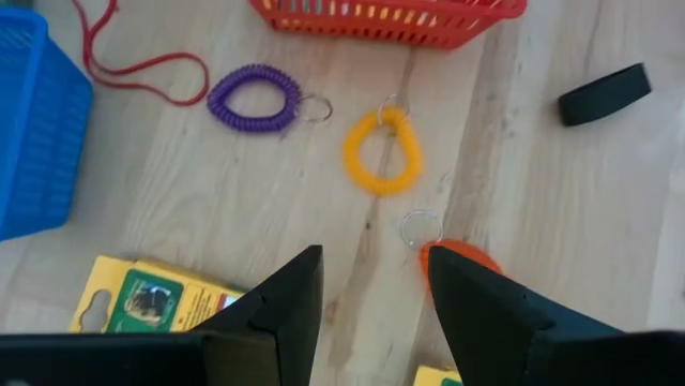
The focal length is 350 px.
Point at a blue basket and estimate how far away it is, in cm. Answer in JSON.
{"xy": [46, 89], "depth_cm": 17.0}
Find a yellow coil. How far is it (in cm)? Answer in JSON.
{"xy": [383, 187], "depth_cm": 21.4}
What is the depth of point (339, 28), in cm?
20.9
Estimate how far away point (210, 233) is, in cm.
20.9
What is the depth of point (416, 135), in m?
0.221
